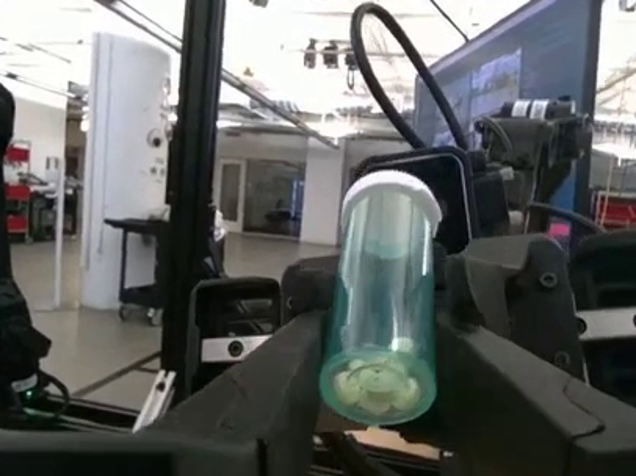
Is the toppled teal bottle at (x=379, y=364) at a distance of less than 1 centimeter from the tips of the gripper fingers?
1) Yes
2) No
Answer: 2
